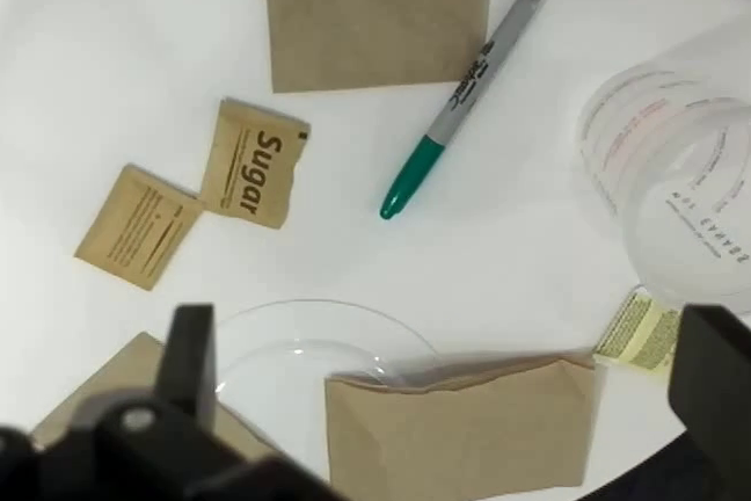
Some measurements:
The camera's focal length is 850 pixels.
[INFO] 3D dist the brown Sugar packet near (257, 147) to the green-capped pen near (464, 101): 10.6 centimetres
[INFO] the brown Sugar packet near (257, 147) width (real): 4.5 centimetres
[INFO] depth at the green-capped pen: 42.2 centimetres
